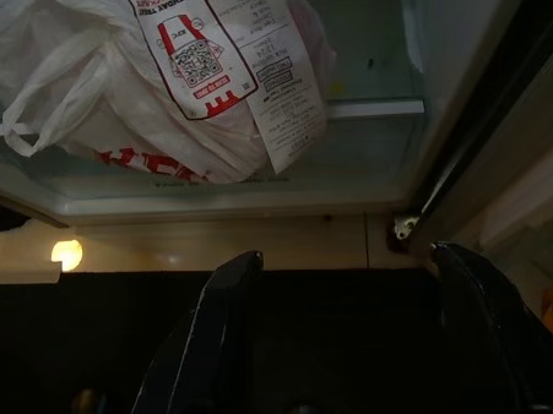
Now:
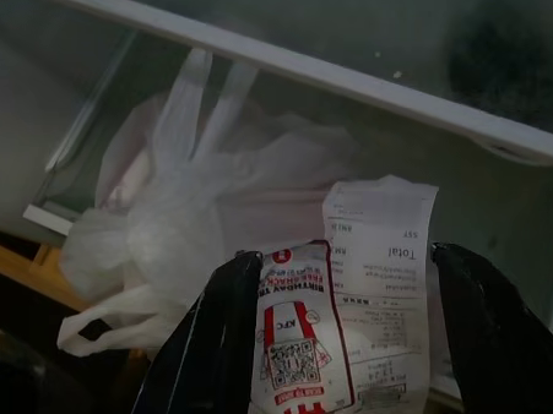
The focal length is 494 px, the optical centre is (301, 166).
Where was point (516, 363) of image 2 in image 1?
on the gripper
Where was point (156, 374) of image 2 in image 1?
on the gripper
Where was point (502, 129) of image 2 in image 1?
out of view
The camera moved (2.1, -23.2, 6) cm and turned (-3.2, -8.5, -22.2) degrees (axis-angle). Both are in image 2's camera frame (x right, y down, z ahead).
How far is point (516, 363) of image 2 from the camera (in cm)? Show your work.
In image 1: it moves with the camera, so can't triangulate
Depth ≈ 7.5 cm
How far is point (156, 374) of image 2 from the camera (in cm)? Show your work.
In image 1: it moves with the camera, so can't triangulate
Depth ≈ 7.5 cm
